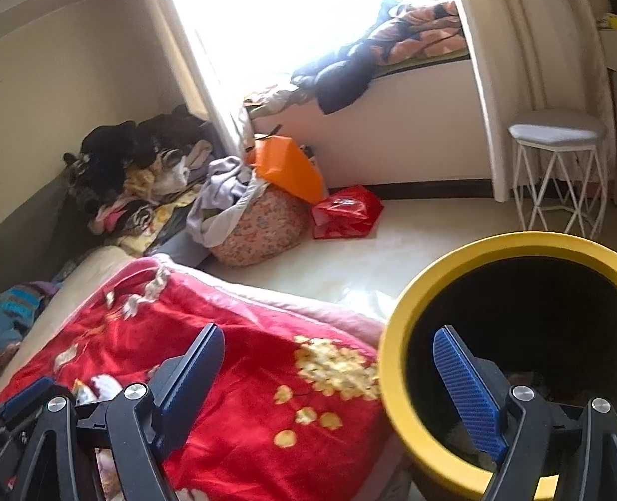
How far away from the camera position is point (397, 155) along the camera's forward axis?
1.42m

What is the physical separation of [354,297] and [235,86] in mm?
1504

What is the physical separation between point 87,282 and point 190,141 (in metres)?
1.09

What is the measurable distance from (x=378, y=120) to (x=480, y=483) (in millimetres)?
1459

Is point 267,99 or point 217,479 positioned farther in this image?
point 267,99

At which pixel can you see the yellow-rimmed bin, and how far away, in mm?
(521,350), 313 mm

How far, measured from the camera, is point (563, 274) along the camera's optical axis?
241 mm

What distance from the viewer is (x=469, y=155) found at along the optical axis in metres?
1.19

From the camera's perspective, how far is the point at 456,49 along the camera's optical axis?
2.976 ft

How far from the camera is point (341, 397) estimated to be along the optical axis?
0.792 ft

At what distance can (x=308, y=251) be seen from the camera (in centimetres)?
151.2

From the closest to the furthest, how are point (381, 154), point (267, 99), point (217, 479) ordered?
point (217, 479), point (381, 154), point (267, 99)

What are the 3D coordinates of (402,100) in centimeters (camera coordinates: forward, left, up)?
(120.5, -40.8, 67.3)

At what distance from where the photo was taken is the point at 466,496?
124mm

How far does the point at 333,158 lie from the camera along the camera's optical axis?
163.2 cm

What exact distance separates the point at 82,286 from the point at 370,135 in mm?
1533

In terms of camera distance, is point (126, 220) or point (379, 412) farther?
point (126, 220)

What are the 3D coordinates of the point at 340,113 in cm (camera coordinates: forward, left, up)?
(142.5, -15.4, 68.7)
